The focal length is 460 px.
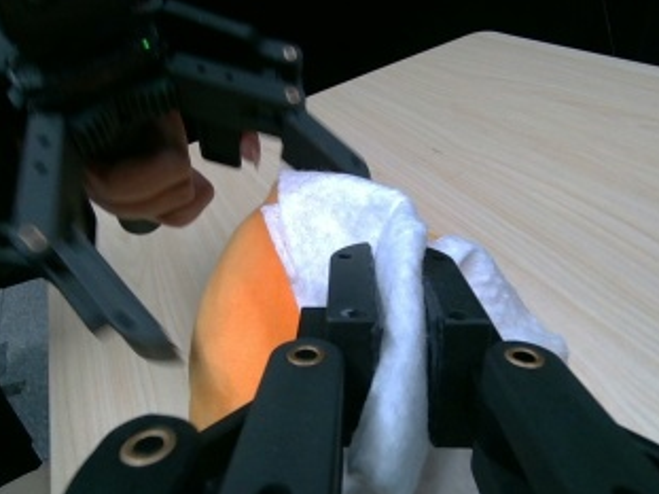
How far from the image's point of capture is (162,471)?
0.050m

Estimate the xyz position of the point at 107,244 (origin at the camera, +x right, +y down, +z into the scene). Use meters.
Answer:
(-0.194, -0.002, 0.406)

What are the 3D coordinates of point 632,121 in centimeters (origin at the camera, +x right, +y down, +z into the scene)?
(26.2, -10.8, 38.8)

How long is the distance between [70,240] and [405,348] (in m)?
0.099

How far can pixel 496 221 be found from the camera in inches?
12.81

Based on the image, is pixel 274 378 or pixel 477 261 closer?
pixel 274 378

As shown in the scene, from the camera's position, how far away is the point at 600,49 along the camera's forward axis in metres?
1.366

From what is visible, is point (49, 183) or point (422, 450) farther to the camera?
point (49, 183)

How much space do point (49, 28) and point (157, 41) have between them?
0.108 ft

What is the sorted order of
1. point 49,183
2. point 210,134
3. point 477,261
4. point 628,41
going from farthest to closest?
1. point 628,41
2. point 210,134
3. point 49,183
4. point 477,261

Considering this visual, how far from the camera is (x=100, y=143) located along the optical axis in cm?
15.6

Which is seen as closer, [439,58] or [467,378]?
[467,378]

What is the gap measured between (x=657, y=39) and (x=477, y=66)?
112.8cm

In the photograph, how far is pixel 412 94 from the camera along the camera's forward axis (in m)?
0.523

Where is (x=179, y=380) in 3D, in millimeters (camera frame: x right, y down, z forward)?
(-89, 79, 274)

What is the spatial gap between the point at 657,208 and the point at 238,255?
303 millimetres

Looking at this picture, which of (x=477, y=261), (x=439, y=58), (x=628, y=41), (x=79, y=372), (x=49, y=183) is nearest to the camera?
(x=477, y=261)

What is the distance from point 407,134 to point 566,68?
20.4cm

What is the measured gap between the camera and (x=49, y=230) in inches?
4.90

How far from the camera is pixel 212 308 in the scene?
0.117 metres

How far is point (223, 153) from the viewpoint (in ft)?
0.645

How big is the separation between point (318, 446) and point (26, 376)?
4.850 ft

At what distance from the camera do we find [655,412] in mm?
203
